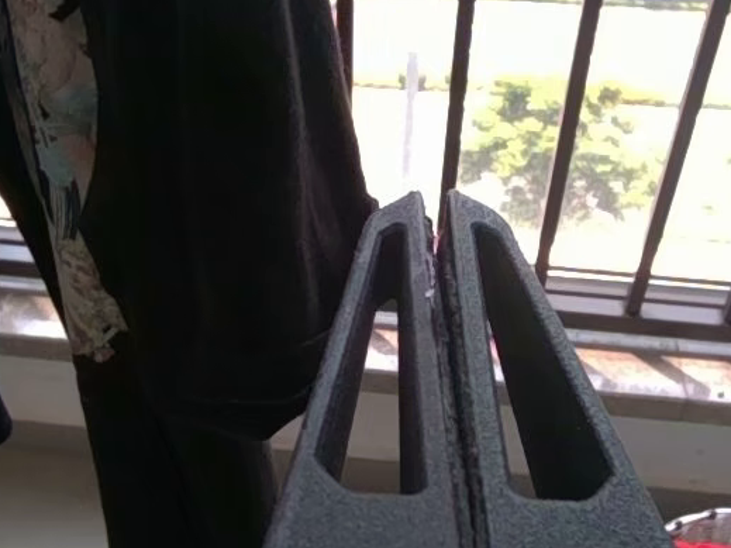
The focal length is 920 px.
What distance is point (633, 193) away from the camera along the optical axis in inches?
43.54

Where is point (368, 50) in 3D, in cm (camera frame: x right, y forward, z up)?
(0.1, 100.3, 24.6)

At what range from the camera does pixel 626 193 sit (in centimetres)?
110.7

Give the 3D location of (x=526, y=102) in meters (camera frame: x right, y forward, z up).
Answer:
(0.177, 1.029, 0.193)

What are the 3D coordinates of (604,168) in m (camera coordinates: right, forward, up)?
(0.278, 1.083, 0.125)

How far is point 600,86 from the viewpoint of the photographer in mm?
1005

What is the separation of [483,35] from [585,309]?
15.23 inches

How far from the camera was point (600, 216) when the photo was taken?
1138mm

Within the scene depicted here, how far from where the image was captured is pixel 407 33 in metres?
0.985

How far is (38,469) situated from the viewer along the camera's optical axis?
1.336 metres

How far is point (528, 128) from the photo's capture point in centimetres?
105.2

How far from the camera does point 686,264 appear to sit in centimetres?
117.9

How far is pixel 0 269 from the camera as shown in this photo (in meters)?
1.223

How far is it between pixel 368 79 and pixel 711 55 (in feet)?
1.188
